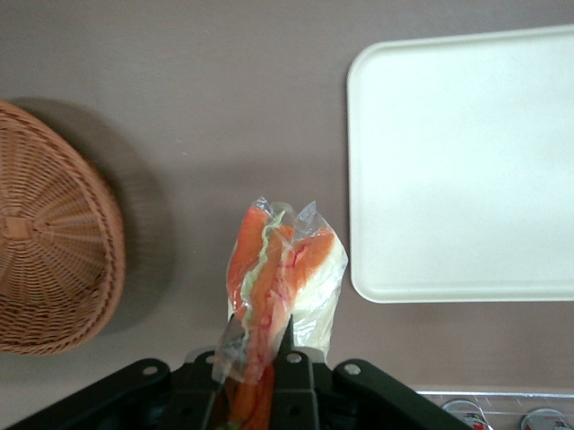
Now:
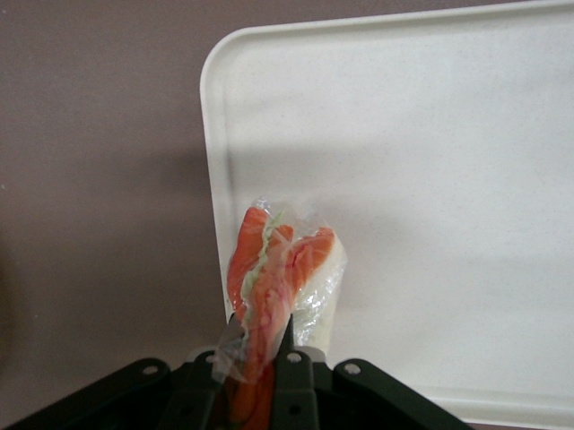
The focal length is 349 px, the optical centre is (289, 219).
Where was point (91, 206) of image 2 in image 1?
[251, 165]
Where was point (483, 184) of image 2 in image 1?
[525, 139]
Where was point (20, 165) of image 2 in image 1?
[199, 136]
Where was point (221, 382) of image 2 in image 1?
on the gripper
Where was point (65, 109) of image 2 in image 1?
[241, 96]
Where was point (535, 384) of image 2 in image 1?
[555, 273]
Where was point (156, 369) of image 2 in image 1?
on the gripper
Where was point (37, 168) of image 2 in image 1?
[212, 139]
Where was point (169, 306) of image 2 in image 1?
hidden
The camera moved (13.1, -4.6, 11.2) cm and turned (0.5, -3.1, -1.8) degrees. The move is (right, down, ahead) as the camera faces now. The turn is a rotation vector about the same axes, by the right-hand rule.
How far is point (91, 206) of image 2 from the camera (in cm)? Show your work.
Match in image 1: (251, 165)
Lens distortion: small
With the camera's turn undone = (251, 165) rotated by (-0.5, 3.1, 1.8) degrees = (272, 167)
Shift in x = 272 - 91 = 181 px
Pixels from centre = 272 - 289 = -17 px
Depth = (focal length * move right - pixels from centre * move ahead) / shift = (349 * 13.1 - (-17) * 11.2) / 181 = (4571.9 - (-190.4)) / 181 = 4762.3 / 181 = 26.3 cm
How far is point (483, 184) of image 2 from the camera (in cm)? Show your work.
Match in image 1: (525, 139)
Lens distortion: small
With the camera's turn undone = (525, 139) rotated by (-0.5, 3.1, 1.8) degrees = (556, 147)
Shift in x = 556 - 483 = 73 px
Pixels from centre = 556 - 289 = 267 px
Depth = (focal length * move right - pixels from centre * move ahead) / shift = (349 * 13.1 - 267 * 11.2) / 73 = (4571.9 - 2990.4) / 73 = 1581.5 / 73 = 21.7 cm
